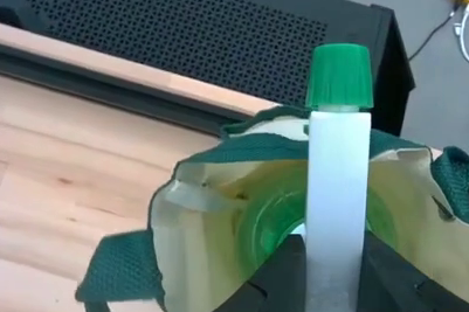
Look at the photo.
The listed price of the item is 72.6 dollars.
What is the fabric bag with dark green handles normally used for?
It is normally used for carrying things.
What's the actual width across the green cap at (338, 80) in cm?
1.5
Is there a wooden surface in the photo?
Yes, there is a light wooden surface.
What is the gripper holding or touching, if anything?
A white bottle or tube
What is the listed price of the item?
The listed price is 72.6 dollars.
